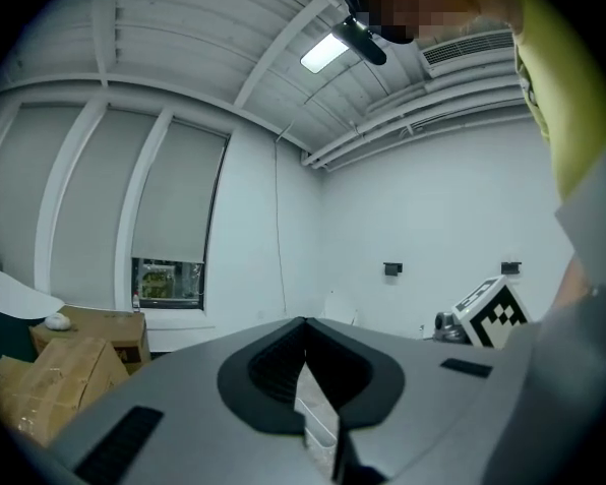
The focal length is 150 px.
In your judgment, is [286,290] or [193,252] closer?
[193,252]

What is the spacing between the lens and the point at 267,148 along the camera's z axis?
181.3 centimetres

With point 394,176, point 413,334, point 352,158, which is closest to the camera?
point 413,334

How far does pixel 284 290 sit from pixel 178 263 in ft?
4.07

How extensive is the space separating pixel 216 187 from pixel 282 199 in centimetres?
80.2

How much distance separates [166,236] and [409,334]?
102.89 inches

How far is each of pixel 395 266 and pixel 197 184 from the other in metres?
2.22

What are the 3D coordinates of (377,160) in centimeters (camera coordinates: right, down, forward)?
(97.7, -107.6, 176.7)

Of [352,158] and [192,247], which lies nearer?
[192,247]

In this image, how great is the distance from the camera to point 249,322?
1.52 metres

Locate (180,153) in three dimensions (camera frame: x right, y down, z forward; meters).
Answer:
(-1.314, -0.974, 1.254)

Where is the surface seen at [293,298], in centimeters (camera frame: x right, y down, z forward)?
(-12.3, 72.6, 192.1)

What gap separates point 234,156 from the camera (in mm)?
1522

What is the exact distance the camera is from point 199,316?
124.7cm

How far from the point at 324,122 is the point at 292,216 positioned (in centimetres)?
134.0

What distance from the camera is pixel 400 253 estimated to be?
1.49 m

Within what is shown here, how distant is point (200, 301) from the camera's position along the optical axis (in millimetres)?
1424

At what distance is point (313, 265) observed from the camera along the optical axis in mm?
2188

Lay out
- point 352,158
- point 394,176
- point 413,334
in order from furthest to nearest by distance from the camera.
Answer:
point 352,158 > point 394,176 > point 413,334

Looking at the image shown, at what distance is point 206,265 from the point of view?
1.33m

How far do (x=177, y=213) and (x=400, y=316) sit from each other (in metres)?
2.51

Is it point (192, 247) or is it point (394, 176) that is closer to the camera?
point (192, 247)

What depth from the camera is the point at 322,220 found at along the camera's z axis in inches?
91.78
